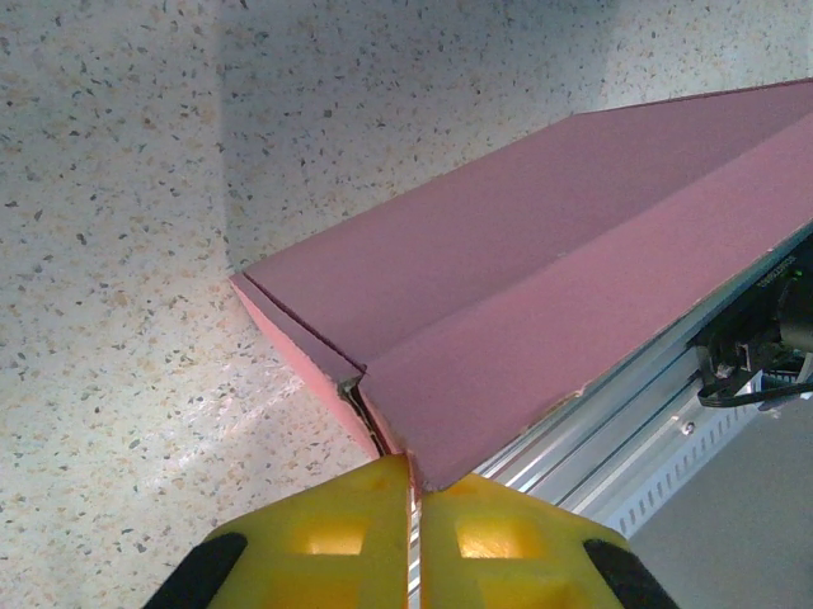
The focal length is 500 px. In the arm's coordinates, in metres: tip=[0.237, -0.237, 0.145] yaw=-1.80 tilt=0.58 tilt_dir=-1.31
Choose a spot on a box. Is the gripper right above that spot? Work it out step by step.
Box: pixel (546, 292)
Where the gripper would land: (255, 325)
Error right in the image ≈ 0.031 m
Error up in the image ≈ 0.034 m
Image right, in the arm's axes = (cos(yaw), sin(yaw)) = (cos(-1.80), sin(-1.80)) = (-0.227, -0.974)
Image up, in the arm's axes = (-sin(yaw), cos(yaw)) = (0.974, -0.227)
Move = error right × image right + error up × image up = 0.031 × (-0.227, -0.974) + 0.034 × (0.974, -0.227) = (0.026, -0.038) m
New position = tip + move = (0.237, -0.237) + (0.026, -0.038) = (0.263, -0.275) m
Length of the move = √(0.026² + (-0.038)²) = 0.046 m
Lined up (within 0.02 m)? 0.046 ≥ 0.02, so no
